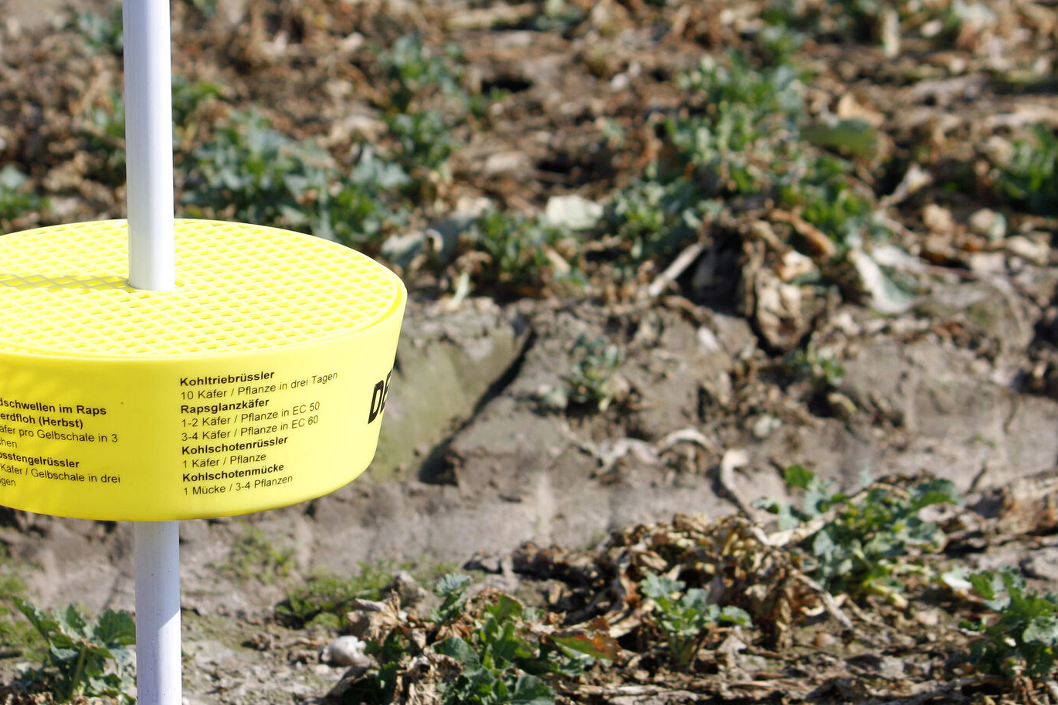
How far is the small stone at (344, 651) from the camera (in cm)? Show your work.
Opposite edges: (320, 659), (369, 657)
Real span ≈ 12.5 cm
Apparent span = √((369 − 320)² + (659 − 657)²) = 49 px
Focal length ≈ 1470 px
Distance from the camera = focal length × real span / apparent span = 1470 × 12.5 / 49 = 375.0 cm
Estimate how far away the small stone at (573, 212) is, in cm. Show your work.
Opposite edges: (545, 207), (601, 217)
Real span ≈ 21.7 cm
Apparent span = √((601 − 545)² + (217 − 207)²) = 57 px
Distance from the camera = focal length × real span / apparent span = 1470 × 21.7 / 57 = 559.6 cm
